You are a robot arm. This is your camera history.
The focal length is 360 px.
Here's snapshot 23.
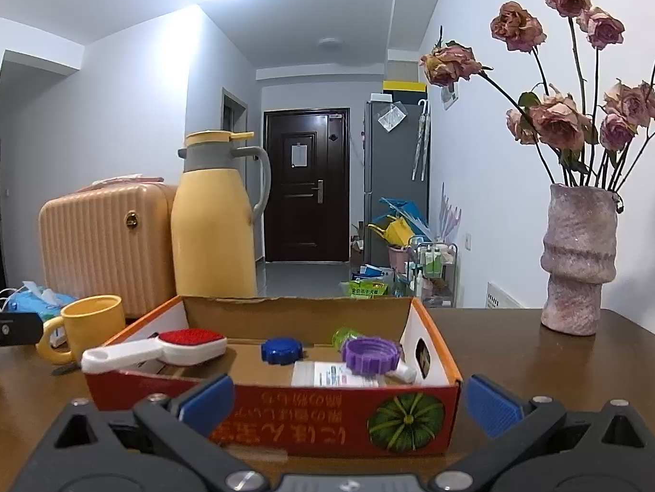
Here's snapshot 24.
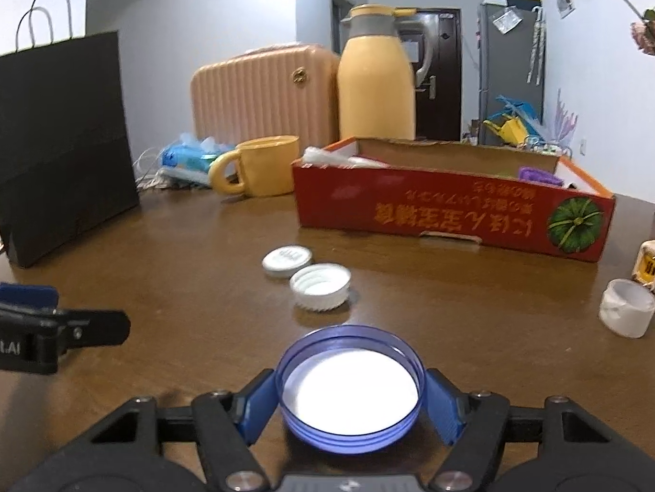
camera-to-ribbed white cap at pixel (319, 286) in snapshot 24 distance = 24.8 cm
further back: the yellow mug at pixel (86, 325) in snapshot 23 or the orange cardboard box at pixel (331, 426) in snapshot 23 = the yellow mug
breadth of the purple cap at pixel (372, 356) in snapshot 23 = 5.3 cm
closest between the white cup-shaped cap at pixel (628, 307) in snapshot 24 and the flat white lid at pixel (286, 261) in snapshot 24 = the white cup-shaped cap
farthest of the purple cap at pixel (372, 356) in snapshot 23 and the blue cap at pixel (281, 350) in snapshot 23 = the blue cap
